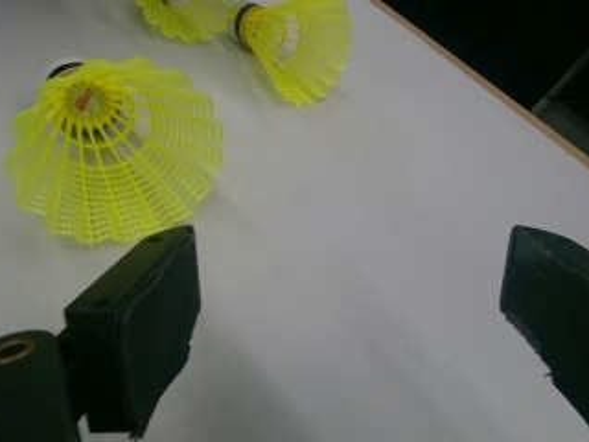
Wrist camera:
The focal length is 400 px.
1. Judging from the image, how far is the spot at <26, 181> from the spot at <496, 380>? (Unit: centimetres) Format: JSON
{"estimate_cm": 18.6}
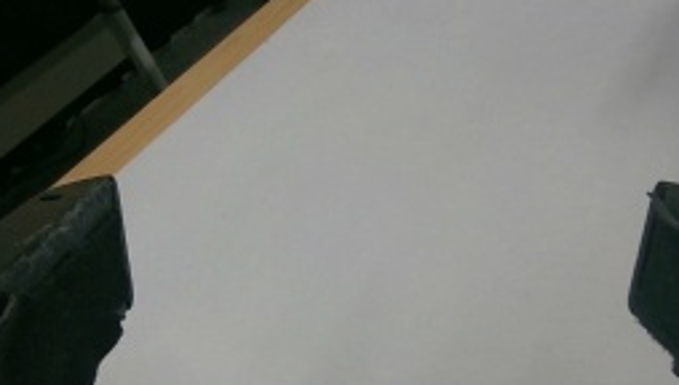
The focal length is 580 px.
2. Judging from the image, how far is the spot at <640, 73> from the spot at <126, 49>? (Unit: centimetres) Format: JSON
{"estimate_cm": 171.4}
